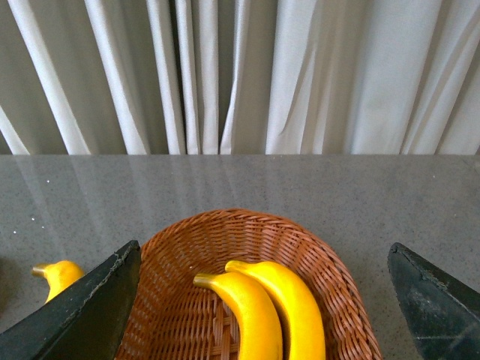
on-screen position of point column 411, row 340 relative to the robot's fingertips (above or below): below
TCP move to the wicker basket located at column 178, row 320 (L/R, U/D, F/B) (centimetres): left 7.5, then down 22.1, then forward 12.9
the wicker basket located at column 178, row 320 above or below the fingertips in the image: below
